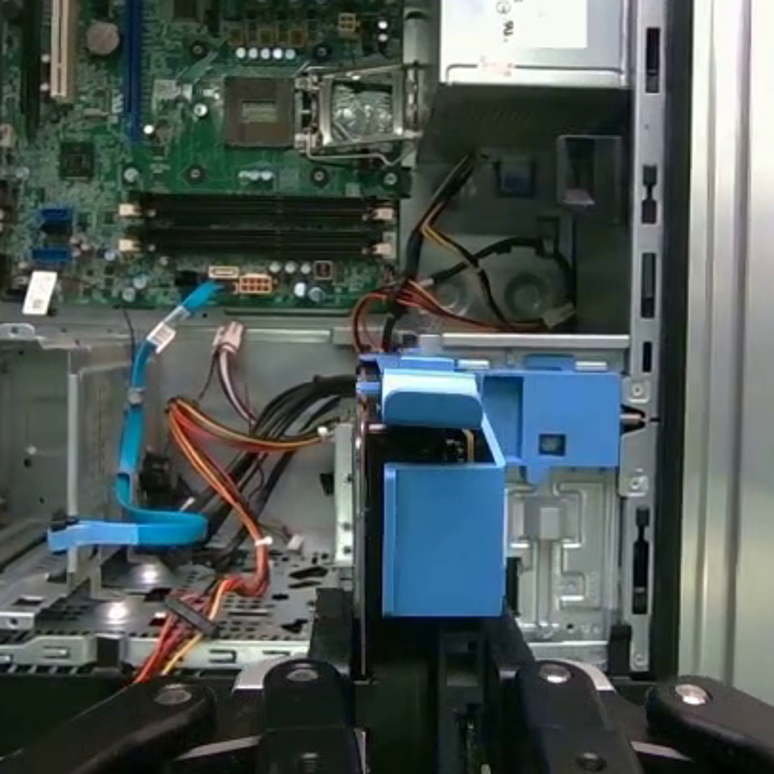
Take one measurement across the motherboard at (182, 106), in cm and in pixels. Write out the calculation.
Real span ≈ 23.5 cm
Opposite edges: (2, 101), (390, 113)
Span in the image = √((390 − 2)² + (113 − 101)²) = 388 px
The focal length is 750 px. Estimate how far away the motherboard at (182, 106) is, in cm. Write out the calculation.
Distance from the camera = focal length × real span / span in the image = 750 × 23.5 / 388 = 45.4 cm
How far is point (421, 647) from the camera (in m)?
0.128
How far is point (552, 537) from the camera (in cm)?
30.8
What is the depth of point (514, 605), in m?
0.314
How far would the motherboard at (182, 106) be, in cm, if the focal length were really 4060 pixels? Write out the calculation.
Distance from the camera = focal length × real span / span in the image = 4060 × 23.5 / 388 = 245.9 cm
